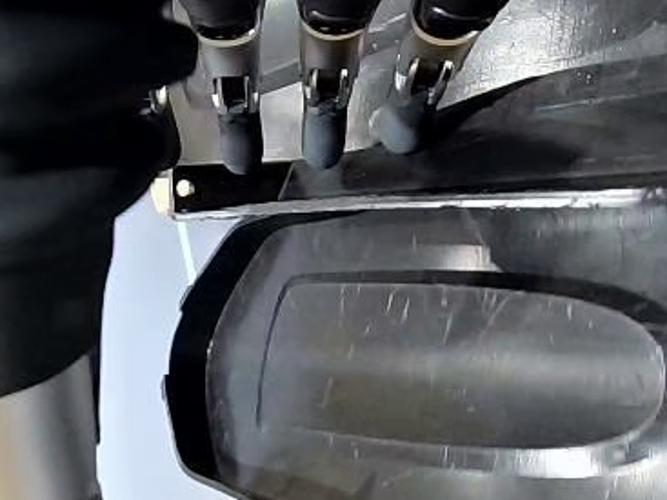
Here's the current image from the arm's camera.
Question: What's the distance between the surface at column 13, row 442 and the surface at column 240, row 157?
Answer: Roughly 120 mm.

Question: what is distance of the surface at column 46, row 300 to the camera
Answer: Roughly 61 mm.

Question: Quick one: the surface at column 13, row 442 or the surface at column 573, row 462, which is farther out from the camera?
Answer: The surface at column 573, row 462.

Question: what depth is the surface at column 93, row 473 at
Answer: Roughly 82 mm.

